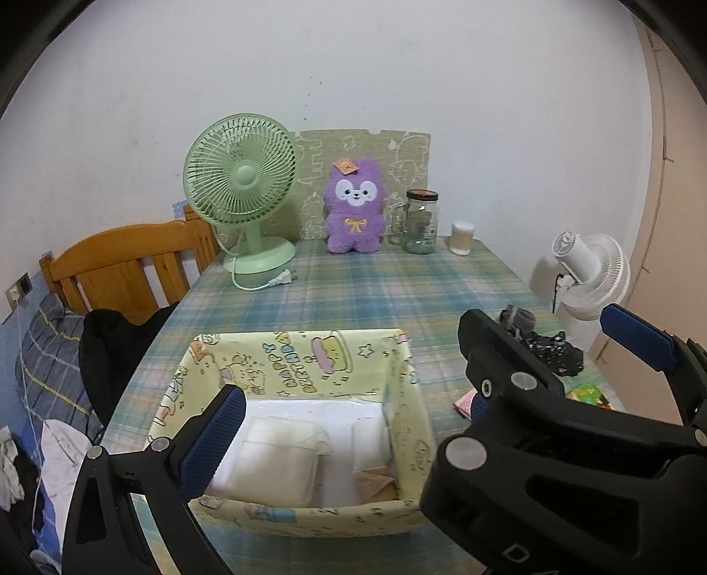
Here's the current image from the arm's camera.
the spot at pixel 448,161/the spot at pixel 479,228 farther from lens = The spot at pixel 479,228.
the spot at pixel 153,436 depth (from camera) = 13.7 centimeters.
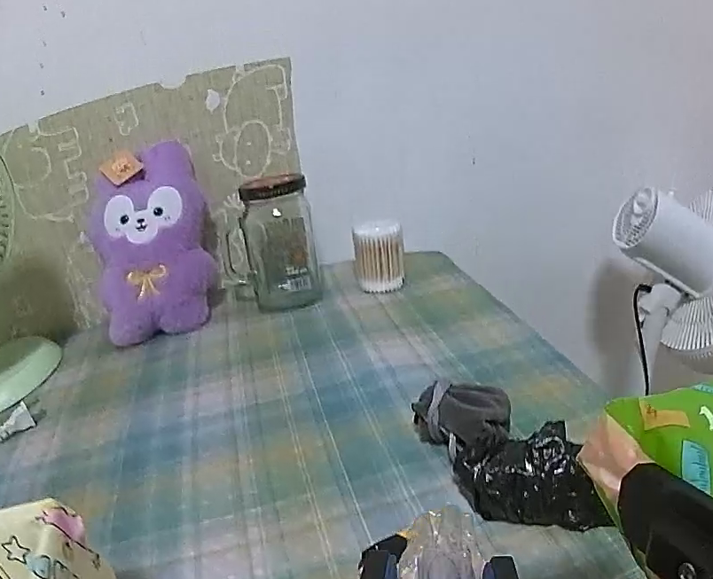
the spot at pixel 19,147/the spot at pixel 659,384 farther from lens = The spot at pixel 659,384.
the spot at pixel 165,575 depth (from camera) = 26.9 centimeters.
